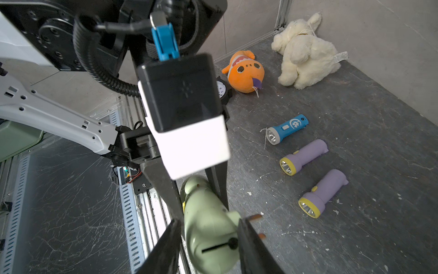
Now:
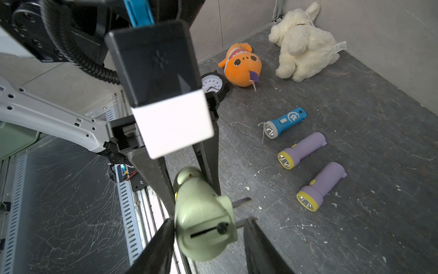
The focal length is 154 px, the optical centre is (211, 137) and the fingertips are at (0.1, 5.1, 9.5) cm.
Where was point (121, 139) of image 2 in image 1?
[134, 149]
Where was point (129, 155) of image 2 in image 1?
[141, 166]
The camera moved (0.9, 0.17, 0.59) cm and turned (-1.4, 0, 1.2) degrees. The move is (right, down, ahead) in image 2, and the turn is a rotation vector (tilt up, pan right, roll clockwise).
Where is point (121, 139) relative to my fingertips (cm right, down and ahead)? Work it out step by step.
Match in image 1: (134, 149)
Lens distortion: small
Without the rotation = (134, 149) rotated by (1.4, 0, -1.2) degrees = (134, 147)
Shift in x = 134 − 121 = 13 px
Pixels from centre = 134 − 211 = -77 px
Depth = (focal length × move right − pixels from centre × move ahead) ÷ shift = (154 × 0.9 − (-77) × 0.59) ÷ 13 = (138.6 − (-45.43)) ÷ 13 = 184.03 ÷ 13 = 14.2 cm
Right of the camera = (x − centre x) × depth ÷ focal length = (121 − 211) × 14.2 ÷ 154 = -8.3 cm
Down from the camera = (y − centre y) × depth ÷ focal length = (139 − 137) × 14.2 ÷ 154 = 0.2 cm
Offset = (right, down, depth) − fingertips = (-8.3, 0.2, 14.2) − (0.1, 5.1, 9.5) = (-8.4, -4.9, 4.7) cm
Between the fingers? no
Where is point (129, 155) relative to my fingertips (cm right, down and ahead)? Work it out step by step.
Match in image 1: (141, 166)
Lens distortion: small
Without the rotation = (141, 166) rotated by (1.4, 0, -1.2) degrees = (142, 164)
Shift in x = 142 − 129 = 13 px
Pixels from centre = 142 − 211 = -69 px
Depth = (focal length × move right − pixels from centre × move ahead) ÷ shift = (154 × 0.9 − (-69) × 0.59) ÷ 13 = (138.6 − (-40.71)) ÷ 13 = 179.31 ÷ 13 = 13.8 cm
Right of the camera = (x − centre x) × depth ÷ focal length = (129 − 211) × 13.8 ÷ 154 = -7.3 cm
Down from the camera = (y − centre y) × depth ÷ focal length = (155 − 137) × 13.8 ÷ 154 = 1.6 cm
Offset = (right, down, depth) − fingertips = (-7.3, 1.6, 13.8) − (0.1, 5.1, 9.5) = (-7.4, -3.5, 4.3) cm
Between the fingers? no
